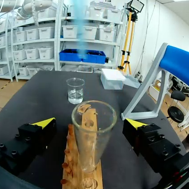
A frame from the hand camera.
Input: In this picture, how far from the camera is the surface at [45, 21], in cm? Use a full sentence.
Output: The camera sees the surface at [45, 21] at a depth of 122.7 centimetres.
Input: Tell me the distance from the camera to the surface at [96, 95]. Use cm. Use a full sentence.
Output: Measured from the camera, the surface at [96, 95] is 42.1 centimetres away.
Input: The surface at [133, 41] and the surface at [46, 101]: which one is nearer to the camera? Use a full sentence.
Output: Comparing the surface at [133, 41] with the surface at [46, 101], the nearer to the camera is the surface at [46, 101].
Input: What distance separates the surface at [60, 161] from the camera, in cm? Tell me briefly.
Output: The depth of the surface at [60, 161] is 17.4 centimetres.
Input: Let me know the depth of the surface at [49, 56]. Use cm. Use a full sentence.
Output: Judging by eye, the surface at [49, 56] is 160.8 centimetres from the camera.
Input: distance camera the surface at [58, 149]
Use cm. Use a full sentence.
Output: Measured from the camera, the surface at [58, 149] is 20.0 centimetres away.
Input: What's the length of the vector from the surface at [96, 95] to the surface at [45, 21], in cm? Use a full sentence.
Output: distance from the surface at [96, 95] to the surface at [45, 21] is roughly 186.4 centimetres
